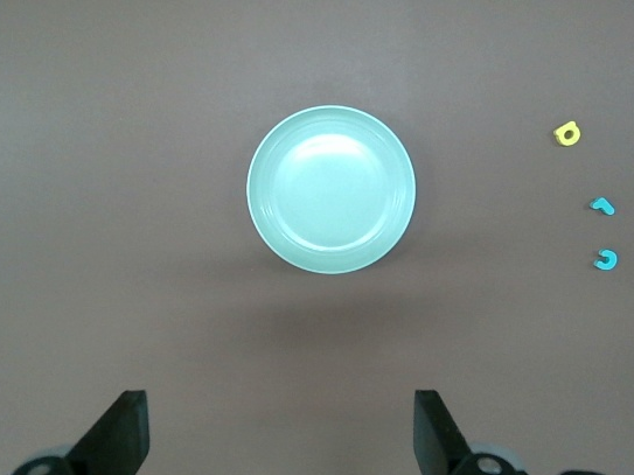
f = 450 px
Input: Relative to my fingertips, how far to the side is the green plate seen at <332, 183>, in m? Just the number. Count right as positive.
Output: 0.036
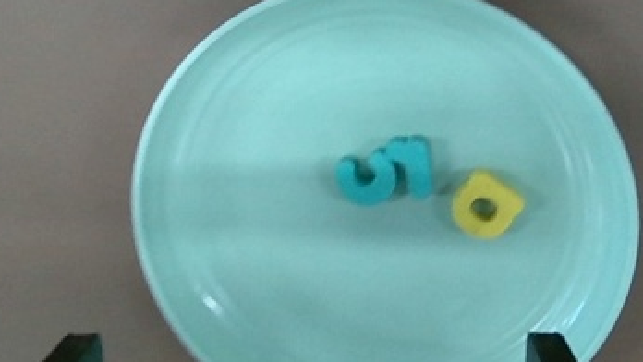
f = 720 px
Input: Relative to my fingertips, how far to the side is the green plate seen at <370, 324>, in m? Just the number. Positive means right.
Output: 0.014
